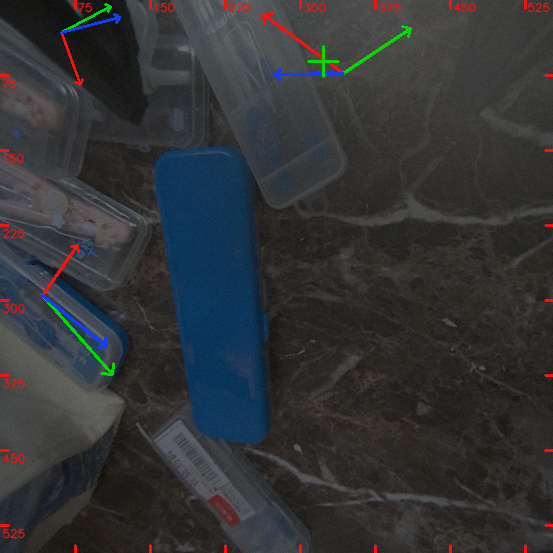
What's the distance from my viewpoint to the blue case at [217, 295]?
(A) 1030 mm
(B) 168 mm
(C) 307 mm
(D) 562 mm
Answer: (B)
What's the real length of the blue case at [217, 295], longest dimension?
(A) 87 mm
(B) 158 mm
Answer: (B)
